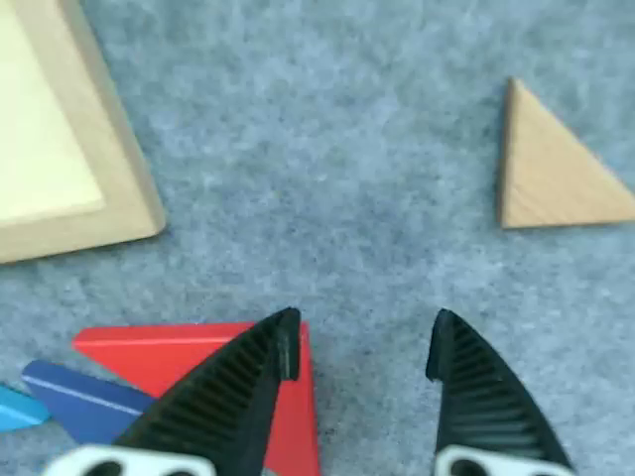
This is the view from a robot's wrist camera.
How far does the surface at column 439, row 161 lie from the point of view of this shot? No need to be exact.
Maybe 11 centimetres.
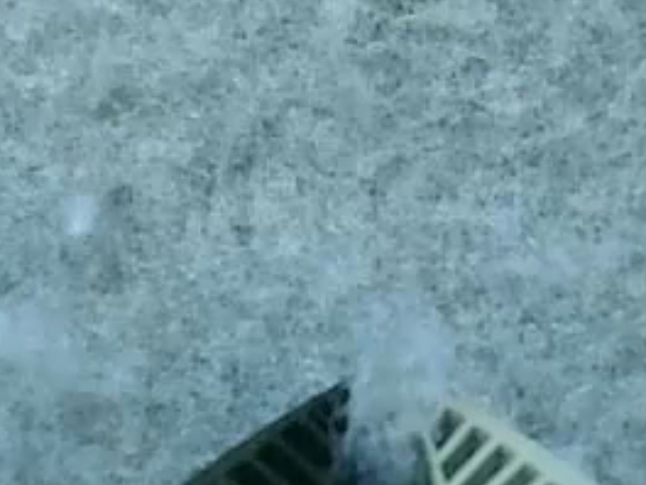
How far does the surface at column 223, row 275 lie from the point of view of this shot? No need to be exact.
Maybe 14 centimetres.
